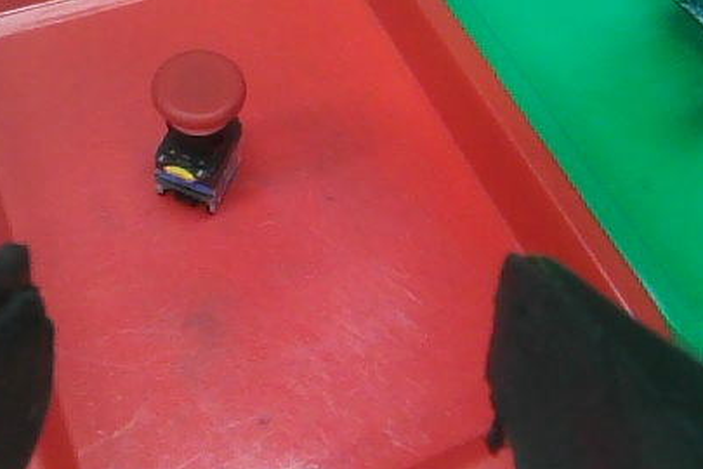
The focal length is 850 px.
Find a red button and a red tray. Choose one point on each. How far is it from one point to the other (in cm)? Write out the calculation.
Red button: pixel (198, 91), depth: about 33.8 cm
Red tray: pixel (271, 396), depth: about 34.5 cm
Offset in the image plane: about 12.7 cm
Depth offset = 34.5 - 33.8 = 0.7 cm
Distance = sqrt(offset in the image plane^2 + depth offset^2) = sqrt(12.7^2 + 0.7^2) = 12.7 cm
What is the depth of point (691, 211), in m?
0.416
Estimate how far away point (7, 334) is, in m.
0.093
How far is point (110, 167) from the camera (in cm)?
40.1
